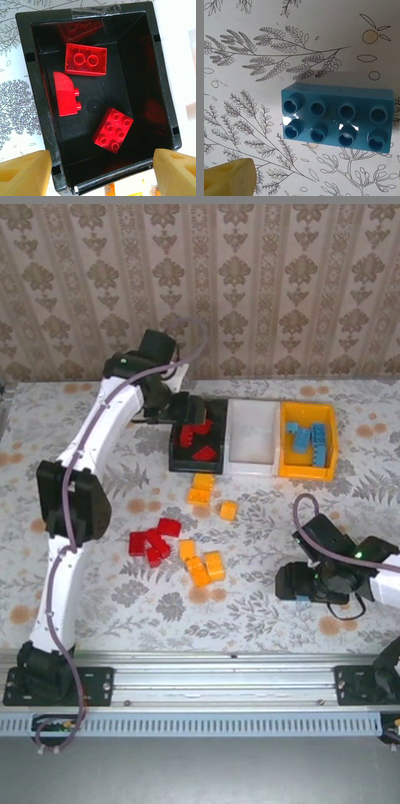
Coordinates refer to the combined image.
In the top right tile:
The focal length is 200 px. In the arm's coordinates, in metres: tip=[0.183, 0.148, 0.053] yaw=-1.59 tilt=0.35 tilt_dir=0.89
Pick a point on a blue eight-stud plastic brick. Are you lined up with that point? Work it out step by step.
Blue eight-stud plastic brick: at (337, 117)
Where the gripper would land: (338, 144)
Gap right in the picture ≈ 0.000 m
Gap up in the picture ≈ 0.015 m
Picture right, in the arm's axes = (cos(yaw), sin(yaw)) = (cos(-1.59), sin(-1.59)) = (-0.019, -1.000)
Picture up, in the arm's axes = (-sin(yaw), cos(yaw)) = (1.000, -0.019)
Move = gap right × picture right + gap up × picture up = 0.000 × (-0.019, -1.000) + 0.015 × (1.000, -0.019) = (0.015, 0.000) m
Goal = tip + move = (0.183, 0.148) + (0.015, 0.000) = (0.198, 0.148) m
Distance to move = √(0.015² + 0.000²) = 0.015 m
Lined up (within 0.02 m)? 0.015 < 0.02, so yes
